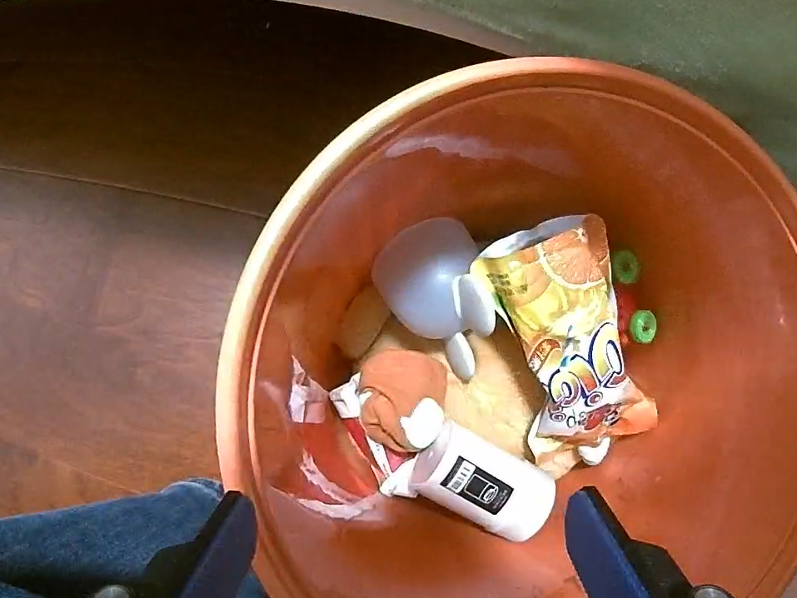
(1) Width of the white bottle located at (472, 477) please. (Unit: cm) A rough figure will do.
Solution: 4 cm
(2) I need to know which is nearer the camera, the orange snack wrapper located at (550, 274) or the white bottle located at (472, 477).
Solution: the orange snack wrapper
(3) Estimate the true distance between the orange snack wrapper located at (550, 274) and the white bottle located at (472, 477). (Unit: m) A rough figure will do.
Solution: 0.11 m
